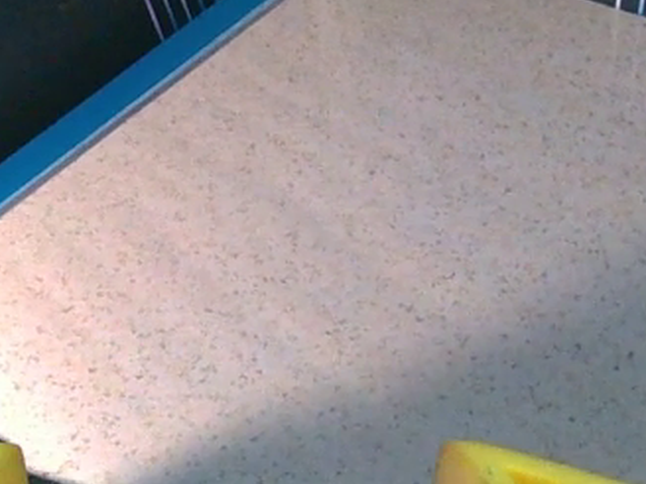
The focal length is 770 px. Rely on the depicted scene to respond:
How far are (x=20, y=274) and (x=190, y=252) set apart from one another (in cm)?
13.7

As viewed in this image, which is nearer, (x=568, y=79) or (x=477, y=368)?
(x=477, y=368)

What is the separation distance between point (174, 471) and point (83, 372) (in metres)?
0.10

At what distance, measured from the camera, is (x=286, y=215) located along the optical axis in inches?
22.16

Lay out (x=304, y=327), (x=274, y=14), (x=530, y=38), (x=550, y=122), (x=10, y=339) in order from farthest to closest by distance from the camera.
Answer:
(x=274, y=14)
(x=530, y=38)
(x=550, y=122)
(x=10, y=339)
(x=304, y=327)

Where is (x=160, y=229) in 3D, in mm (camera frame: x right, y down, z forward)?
(-123, -10, 576)

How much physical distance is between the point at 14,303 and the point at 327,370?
0.25 m

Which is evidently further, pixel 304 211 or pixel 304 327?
pixel 304 211

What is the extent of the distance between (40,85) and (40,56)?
0.093 feet

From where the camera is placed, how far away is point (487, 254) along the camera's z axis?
0.51m

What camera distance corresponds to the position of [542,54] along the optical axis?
0.62 metres

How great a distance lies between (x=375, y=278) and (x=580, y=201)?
0.467ft

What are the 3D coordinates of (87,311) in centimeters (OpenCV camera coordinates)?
(-16.8, 5.0, 53.8)

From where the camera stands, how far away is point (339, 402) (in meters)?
0.47

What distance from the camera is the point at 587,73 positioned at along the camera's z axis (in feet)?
1.97

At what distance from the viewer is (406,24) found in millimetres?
677

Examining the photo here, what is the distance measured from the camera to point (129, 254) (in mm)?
566

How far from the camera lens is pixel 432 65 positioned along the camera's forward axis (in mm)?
637

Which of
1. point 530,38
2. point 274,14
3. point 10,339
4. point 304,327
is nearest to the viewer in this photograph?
point 304,327

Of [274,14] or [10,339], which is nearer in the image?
[10,339]

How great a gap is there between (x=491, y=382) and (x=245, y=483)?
15.1 cm

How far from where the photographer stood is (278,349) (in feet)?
1.62

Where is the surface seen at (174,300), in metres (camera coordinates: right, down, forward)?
(-0.104, 0.040, 0.532)
